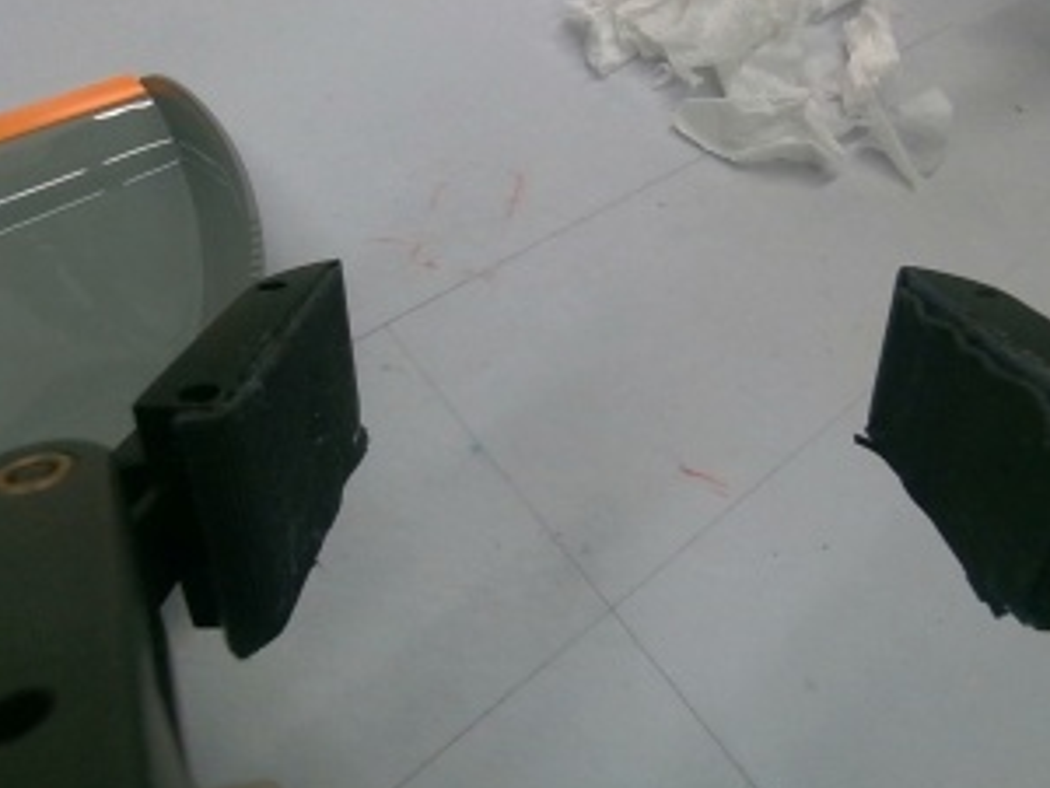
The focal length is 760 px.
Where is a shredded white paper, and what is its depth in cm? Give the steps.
Pixel: (768, 29)
Endpoints: (586, 39), (899, 76)
Size in the image = sqrt((899 - 586)^2 + (76 - 39)^2) = 315 px
Physical size: about 11.0 cm
Distance = focal length * physical size / size in the image = 760 * 11.0 / 315 = 26.5 cm
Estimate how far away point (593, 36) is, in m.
0.261
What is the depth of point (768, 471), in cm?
18.8
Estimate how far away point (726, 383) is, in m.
0.199
